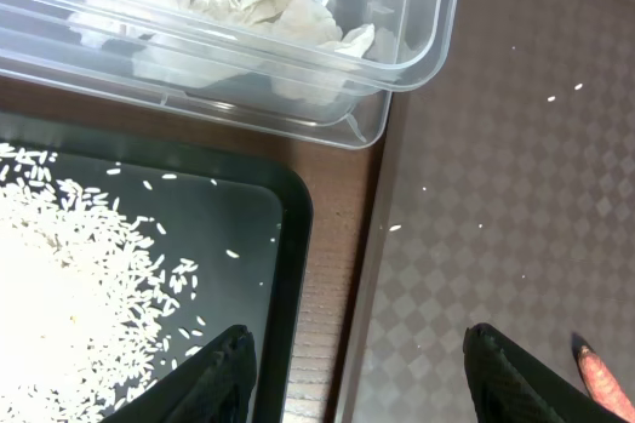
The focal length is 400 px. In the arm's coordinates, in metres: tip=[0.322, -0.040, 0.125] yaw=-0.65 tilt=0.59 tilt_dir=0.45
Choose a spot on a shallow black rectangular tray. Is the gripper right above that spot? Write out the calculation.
Shallow black rectangular tray: at (245, 215)
Where the gripper would land: (289, 281)
Gap right in the picture: about -0.024 m
Gap up in the picture: about 0.036 m
Picture right, in the arm's axes = (cos(yaw), sin(yaw)) = (cos(-0.65), sin(-0.65)) = (0.796, -0.605)
Picture up, in the arm's axes = (-sin(yaw), cos(yaw)) = (0.605, 0.796)
Move = gap right * picture right + gap up * picture up = -0.024 * (0.796, -0.605) + 0.036 * (0.605, 0.796) = (0.003, 0.043) m
Target = tip + move = (0.322, -0.040) + (0.003, 0.043) = (0.325, 0.003) m
Distance to move = sqrt(0.003^2 + 0.043^2) = 0.043 m
Lined up (within 0.02 m)? 0.043 >= 0.02, so no
